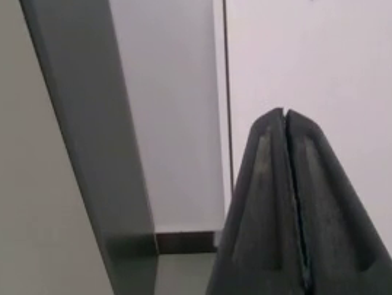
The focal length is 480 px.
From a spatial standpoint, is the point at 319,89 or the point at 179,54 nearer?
the point at 319,89

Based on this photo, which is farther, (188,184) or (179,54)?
(188,184)

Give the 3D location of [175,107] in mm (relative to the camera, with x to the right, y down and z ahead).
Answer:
(-28, -63, 752)

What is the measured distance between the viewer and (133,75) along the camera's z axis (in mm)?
722

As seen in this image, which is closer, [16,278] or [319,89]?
[319,89]

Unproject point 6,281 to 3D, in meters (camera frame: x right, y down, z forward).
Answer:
(-0.245, 0.175, 0.651)

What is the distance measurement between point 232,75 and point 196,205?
1.574ft

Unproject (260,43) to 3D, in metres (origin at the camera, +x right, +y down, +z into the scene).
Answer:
(0.058, -0.092, 0.415)

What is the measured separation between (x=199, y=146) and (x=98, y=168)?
249 mm

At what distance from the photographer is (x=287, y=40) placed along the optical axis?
1.354 feet

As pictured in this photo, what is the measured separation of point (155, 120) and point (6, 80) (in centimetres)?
33.3

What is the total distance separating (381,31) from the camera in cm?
40.2

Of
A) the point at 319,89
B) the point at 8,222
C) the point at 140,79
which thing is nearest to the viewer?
the point at 319,89

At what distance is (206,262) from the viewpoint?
947mm

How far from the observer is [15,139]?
19.70 inches

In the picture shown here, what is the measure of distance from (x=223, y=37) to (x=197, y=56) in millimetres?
283

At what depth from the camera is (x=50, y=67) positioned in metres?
0.448

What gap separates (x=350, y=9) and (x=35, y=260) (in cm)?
47.9

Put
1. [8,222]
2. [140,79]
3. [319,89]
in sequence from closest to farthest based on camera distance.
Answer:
1. [319,89]
2. [8,222]
3. [140,79]

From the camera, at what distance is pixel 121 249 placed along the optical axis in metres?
0.683

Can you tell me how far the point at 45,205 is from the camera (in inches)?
21.99

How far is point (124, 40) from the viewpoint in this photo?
0.687m

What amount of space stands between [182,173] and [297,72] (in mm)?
437
